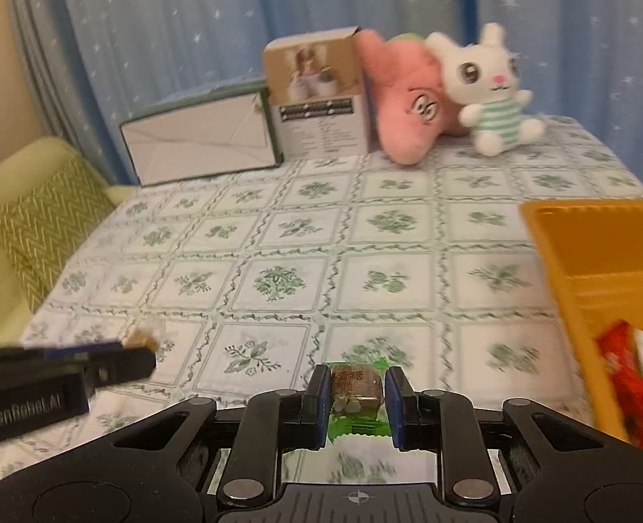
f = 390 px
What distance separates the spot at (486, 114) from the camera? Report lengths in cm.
Relative to the camera, the spot at (486, 114) sits at a depth of 47 cm.
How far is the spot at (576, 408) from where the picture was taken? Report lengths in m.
The range from the camera to the spot at (576, 408) is 0.21 m.
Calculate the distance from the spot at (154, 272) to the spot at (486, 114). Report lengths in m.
Straight-line distance, the spot at (154, 272) to the spot at (486, 114): 0.47 m.
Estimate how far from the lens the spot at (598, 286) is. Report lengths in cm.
The range from the camera to the spot at (598, 286) is 28 cm.
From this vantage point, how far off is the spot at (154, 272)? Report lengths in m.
Looking through the camera, the spot at (154, 272) is about 0.43 m away.
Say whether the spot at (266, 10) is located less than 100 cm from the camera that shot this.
yes
